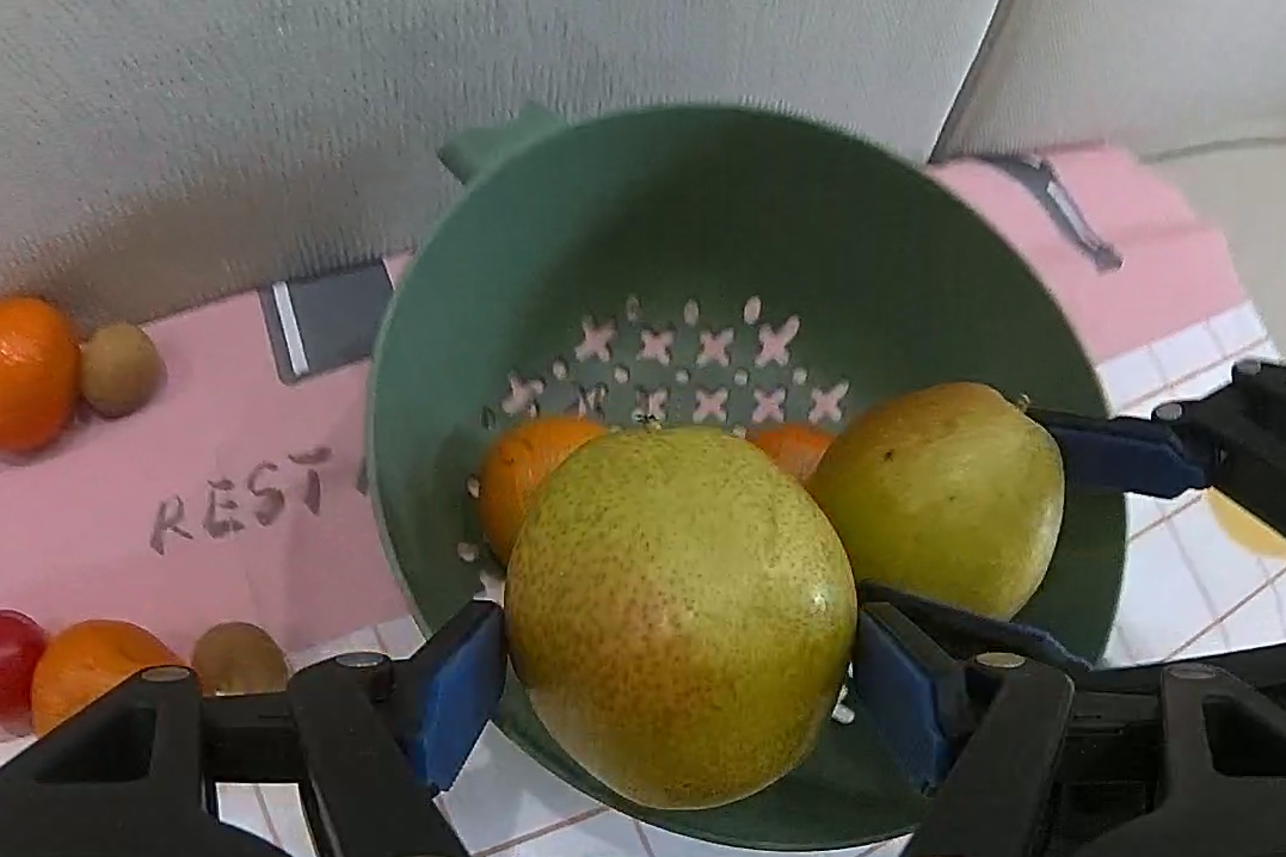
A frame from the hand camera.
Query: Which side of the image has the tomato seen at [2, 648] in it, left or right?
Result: Left.
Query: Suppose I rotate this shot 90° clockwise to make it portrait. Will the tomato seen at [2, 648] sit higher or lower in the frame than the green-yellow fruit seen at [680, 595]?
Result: Higher.
